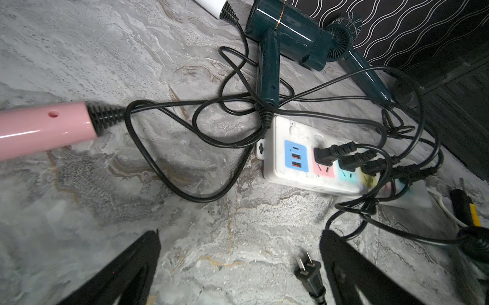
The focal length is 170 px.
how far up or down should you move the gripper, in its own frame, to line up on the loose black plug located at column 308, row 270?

10.9 cm down

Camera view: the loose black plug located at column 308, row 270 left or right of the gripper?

right

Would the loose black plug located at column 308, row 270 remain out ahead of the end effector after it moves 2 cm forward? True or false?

true

